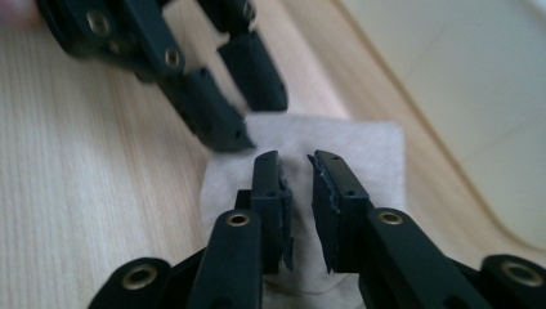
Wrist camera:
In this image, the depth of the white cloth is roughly 0.12 meters.
